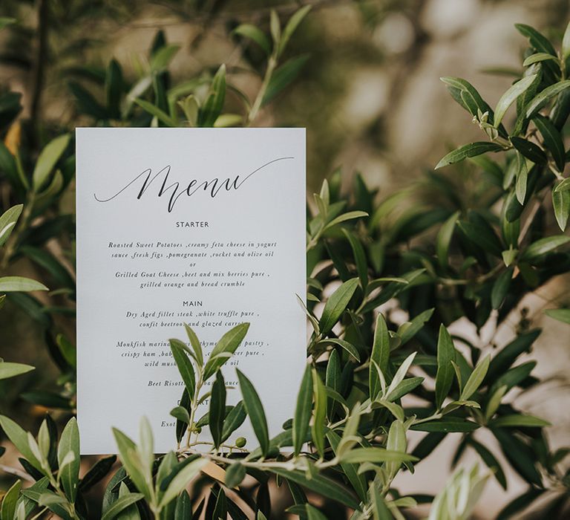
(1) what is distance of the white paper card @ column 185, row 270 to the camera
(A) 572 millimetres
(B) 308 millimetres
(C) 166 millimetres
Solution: A
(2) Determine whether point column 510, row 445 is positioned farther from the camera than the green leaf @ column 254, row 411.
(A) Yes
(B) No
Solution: A
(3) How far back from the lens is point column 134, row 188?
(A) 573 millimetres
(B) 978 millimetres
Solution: A
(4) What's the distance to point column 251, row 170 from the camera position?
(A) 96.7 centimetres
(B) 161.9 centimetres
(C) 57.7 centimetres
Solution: C
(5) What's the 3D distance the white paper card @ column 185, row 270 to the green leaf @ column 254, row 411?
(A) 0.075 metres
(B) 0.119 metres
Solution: B
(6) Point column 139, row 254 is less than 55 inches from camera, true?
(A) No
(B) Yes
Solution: B
